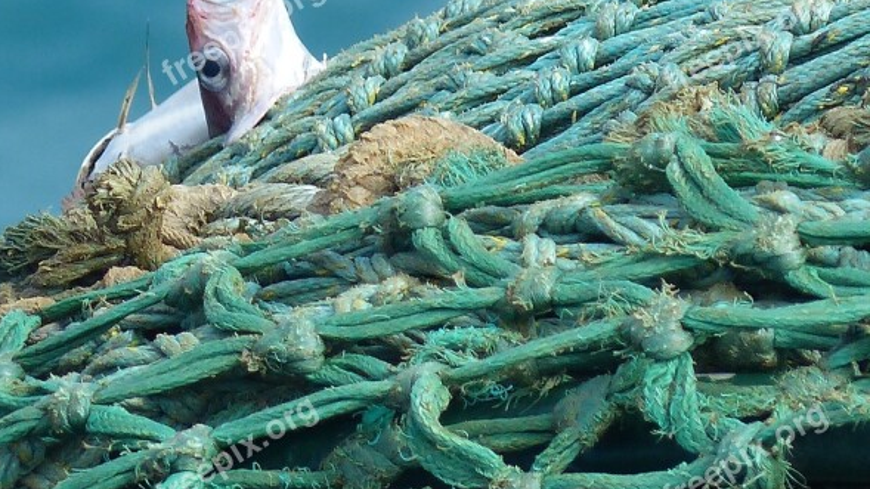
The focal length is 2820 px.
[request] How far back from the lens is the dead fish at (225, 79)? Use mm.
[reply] about 1702 mm
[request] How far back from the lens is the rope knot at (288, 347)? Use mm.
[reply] about 1221 mm
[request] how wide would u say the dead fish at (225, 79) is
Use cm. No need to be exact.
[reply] about 8 cm
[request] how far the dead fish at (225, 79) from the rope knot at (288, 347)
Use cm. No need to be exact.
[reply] about 50 cm
